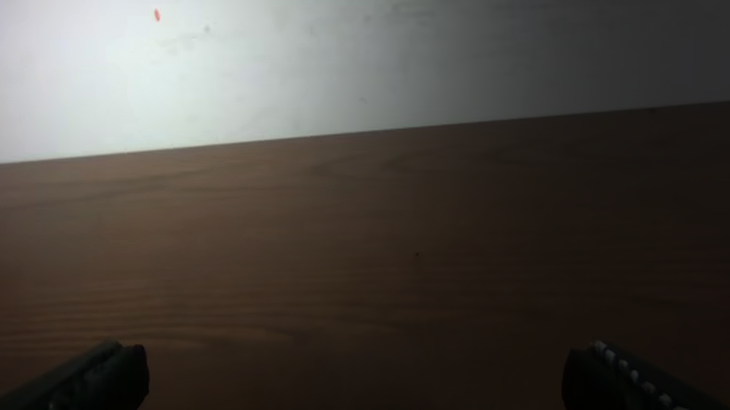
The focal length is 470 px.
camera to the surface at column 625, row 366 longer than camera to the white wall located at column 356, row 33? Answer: No
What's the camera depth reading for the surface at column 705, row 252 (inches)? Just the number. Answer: 14.5
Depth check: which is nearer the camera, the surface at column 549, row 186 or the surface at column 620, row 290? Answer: surface at column 620, row 290
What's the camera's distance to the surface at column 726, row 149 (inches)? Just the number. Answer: 20.1
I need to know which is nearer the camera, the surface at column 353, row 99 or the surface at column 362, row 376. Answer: surface at column 362, row 376
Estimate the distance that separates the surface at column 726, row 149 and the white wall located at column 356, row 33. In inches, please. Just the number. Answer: 17.1
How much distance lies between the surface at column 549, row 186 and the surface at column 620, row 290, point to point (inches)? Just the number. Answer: 6.1
